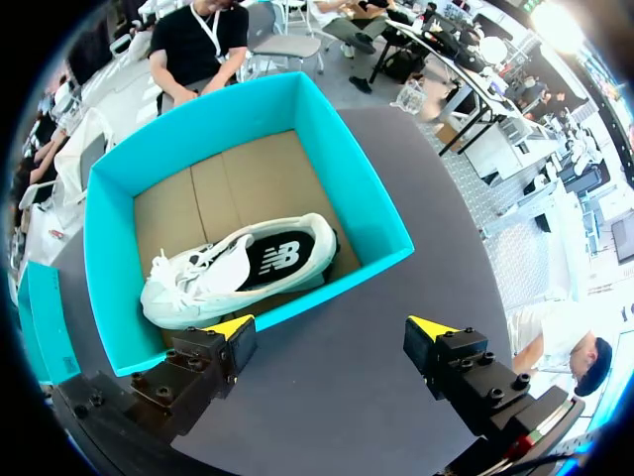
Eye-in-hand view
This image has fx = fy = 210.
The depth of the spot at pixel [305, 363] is 11 inches.
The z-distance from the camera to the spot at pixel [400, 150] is 16 inches.
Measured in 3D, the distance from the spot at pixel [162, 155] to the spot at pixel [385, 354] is 20 inches.
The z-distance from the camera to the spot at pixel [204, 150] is 11 inches.
